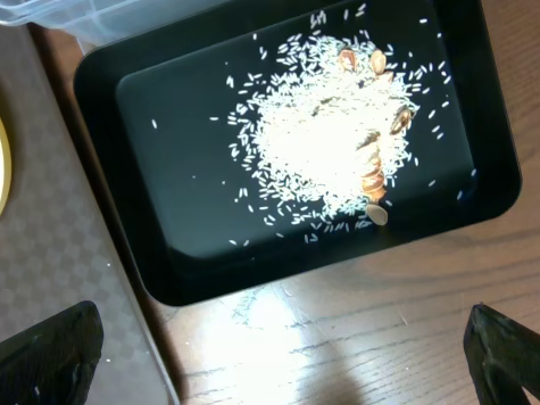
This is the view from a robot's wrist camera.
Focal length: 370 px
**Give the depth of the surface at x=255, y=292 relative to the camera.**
The surface at x=255, y=292 sits about 30.6 cm away.

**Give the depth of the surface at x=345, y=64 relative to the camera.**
The surface at x=345, y=64 sits about 27.4 cm away.

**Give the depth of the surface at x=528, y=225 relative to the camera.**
The surface at x=528, y=225 sits about 28.4 cm away.

